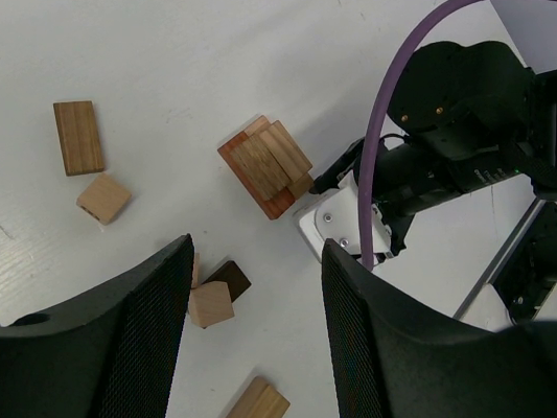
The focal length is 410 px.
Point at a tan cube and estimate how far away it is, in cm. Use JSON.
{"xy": [102, 198], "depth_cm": 32.3}
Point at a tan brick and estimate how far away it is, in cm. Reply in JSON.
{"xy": [252, 413], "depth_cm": 35.0}
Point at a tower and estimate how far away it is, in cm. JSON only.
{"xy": [264, 165], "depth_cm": 38.9}
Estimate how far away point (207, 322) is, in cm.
33.2
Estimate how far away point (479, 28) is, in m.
0.623
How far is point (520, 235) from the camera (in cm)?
58.2
